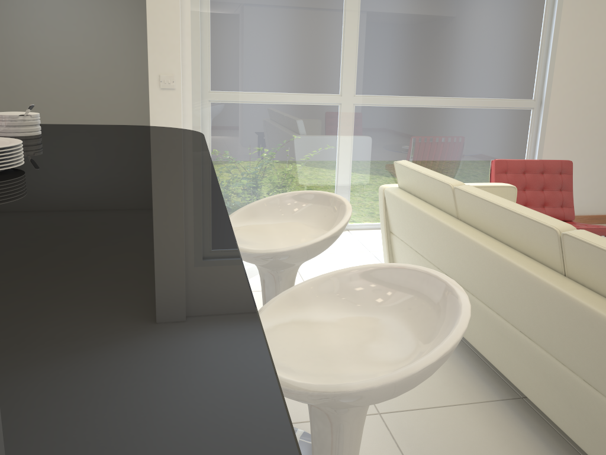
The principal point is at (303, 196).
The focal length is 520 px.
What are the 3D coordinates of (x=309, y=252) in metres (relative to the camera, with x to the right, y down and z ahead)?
(0.02, 0.17, 1.57)

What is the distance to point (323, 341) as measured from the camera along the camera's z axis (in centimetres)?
107

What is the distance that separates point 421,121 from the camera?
4.96 m

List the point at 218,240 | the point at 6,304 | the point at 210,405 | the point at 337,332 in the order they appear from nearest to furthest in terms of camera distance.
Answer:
the point at 210,405 < the point at 6,304 < the point at 218,240 < the point at 337,332

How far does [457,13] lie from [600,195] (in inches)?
97.8

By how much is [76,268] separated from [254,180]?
13.8 feet

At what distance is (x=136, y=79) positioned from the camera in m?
8.12

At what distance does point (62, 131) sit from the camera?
68.9 inches

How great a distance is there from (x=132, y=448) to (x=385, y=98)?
186 inches

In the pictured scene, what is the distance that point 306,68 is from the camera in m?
4.62

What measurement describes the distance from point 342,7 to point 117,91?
478 centimetres

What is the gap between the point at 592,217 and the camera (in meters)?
5.53

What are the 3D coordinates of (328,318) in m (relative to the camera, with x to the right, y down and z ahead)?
(0.06, 0.27, 1.17)

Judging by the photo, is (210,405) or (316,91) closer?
(210,405)

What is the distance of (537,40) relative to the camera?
5.03 m

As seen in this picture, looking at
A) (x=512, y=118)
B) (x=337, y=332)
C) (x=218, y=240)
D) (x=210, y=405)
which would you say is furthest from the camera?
(x=512, y=118)

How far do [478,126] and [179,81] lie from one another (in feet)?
9.34

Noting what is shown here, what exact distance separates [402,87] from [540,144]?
1.57m

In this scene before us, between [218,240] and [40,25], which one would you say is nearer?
[218,240]

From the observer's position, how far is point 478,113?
5066 millimetres

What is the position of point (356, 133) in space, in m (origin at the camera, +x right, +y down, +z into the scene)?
(0.50, -0.58, 4.85)

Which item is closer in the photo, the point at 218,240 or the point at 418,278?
the point at 218,240

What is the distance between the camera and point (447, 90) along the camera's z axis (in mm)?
4949
